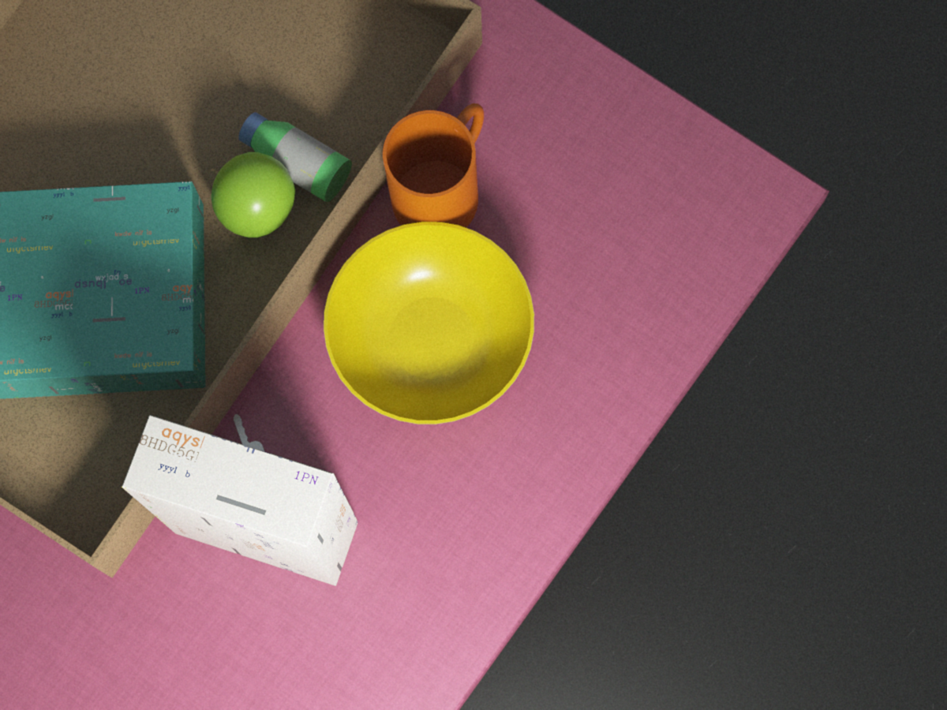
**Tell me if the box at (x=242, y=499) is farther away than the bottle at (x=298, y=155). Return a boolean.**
false

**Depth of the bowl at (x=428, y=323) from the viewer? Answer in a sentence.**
The range from the camera to the bowl at (x=428, y=323) is 1.57 metres.

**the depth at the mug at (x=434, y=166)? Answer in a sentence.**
From the lens, the mug at (x=434, y=166) is about 1.61 metres away.

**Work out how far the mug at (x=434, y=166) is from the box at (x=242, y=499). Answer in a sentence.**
distance from the mug at (x=434, y=166) to the box at (x=242, y=499) is roughly 0.43 metres

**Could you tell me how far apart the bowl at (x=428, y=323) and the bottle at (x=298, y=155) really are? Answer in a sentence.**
The 3D distance between the bowl at (x=428, y=323) and the bottle at (x=298, y=155) comes to 0.19 metres.

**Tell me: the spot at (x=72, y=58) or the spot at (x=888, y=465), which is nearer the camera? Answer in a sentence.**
In the depth comparison of the spot at (x=72, y=58) and the spot at (x=888, y=465), the closer one is the spot at (x=72, y=58).

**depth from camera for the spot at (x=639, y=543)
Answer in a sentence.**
Looking through the camera, the spot at (x=639, y=543) is about 2.40 metres away.

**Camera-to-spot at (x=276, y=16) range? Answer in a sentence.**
Along the camera's viewing axis, the spot at (x=276, y=16) is 1.66 metres out.

